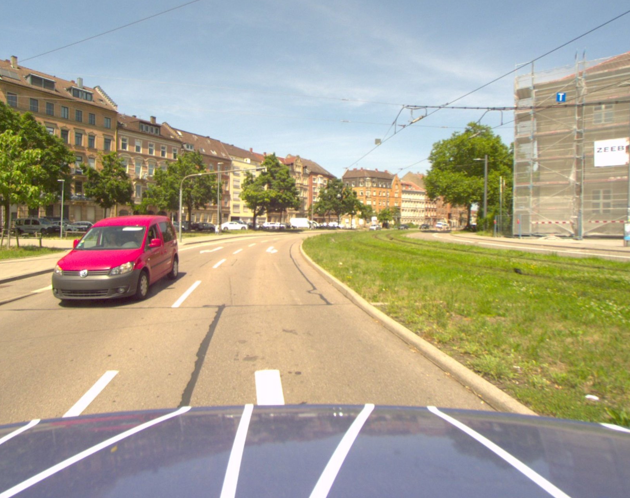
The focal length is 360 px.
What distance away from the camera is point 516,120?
1280 inches

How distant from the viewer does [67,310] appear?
6514 millimetres

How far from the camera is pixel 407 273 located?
11.2m

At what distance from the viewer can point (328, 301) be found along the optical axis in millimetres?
7812

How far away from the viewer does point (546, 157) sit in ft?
105

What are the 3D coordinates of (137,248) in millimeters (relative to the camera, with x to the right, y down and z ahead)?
(-4303, -3, 7955)

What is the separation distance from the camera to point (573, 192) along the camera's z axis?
107ft

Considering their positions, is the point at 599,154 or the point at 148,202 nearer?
the point at 599,154

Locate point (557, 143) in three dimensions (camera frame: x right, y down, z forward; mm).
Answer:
(18316, -8351, 31454)

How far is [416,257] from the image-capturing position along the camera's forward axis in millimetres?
17072

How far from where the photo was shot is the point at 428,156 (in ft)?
204

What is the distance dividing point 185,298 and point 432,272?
22.8 ft

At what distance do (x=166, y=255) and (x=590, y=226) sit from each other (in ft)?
113

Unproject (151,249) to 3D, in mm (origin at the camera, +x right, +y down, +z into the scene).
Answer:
(-3685, 16, 7402)

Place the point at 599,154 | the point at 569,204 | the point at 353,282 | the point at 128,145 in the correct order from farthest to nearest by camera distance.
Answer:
1. the point at 128,145
2. the point at 569,204
3. the point at 599,154
4. the point at 353,282

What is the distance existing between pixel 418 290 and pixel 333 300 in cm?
206

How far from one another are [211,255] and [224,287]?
943 cm

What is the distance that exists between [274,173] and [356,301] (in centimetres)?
5204

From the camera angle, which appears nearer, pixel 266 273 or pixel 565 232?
pixel 266 273

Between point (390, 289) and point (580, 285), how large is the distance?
498 centimetres

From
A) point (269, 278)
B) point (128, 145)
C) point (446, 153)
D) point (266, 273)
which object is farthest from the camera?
point (446, 153)

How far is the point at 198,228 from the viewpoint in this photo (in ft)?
162

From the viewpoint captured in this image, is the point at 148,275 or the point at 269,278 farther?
the point at 269,278
